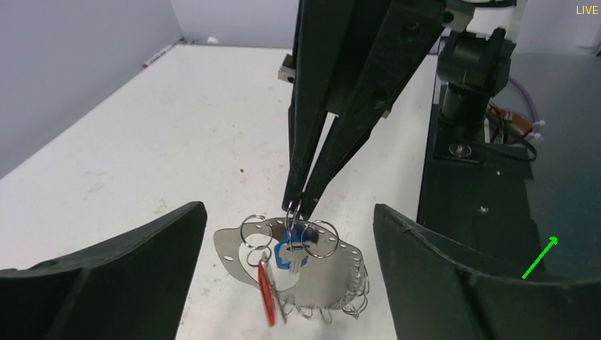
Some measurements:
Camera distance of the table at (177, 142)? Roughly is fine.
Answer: 22 inches.
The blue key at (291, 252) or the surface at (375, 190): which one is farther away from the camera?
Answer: The surface at (375, 190).
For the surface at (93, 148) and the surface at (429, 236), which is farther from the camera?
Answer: The surface at (93, 148).
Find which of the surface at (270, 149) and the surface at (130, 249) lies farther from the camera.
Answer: The surface at (270, 149).
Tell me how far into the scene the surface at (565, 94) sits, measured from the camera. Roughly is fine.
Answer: 20 inches.
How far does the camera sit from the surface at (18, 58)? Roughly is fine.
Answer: 22 inches.
